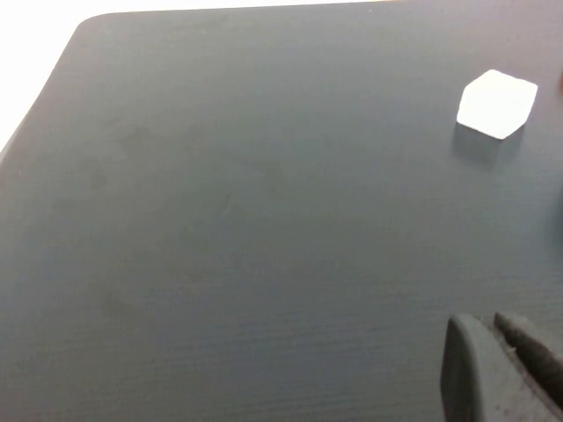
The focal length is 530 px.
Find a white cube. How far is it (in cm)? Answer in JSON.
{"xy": [497, 101], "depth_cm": 35.0}
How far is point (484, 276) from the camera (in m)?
0.265
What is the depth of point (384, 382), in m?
0.221
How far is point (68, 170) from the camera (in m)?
0.338
